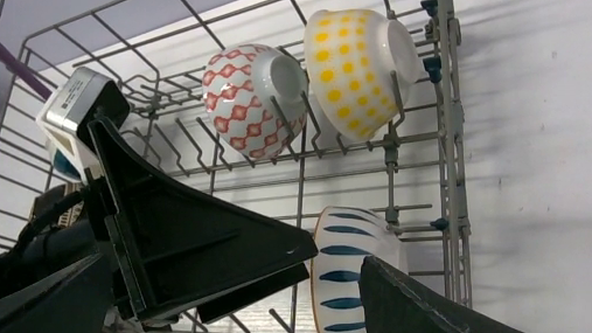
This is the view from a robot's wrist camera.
the red-patterned bowl located at [245, 87] from gripper fingertips - 30.6 centimeters
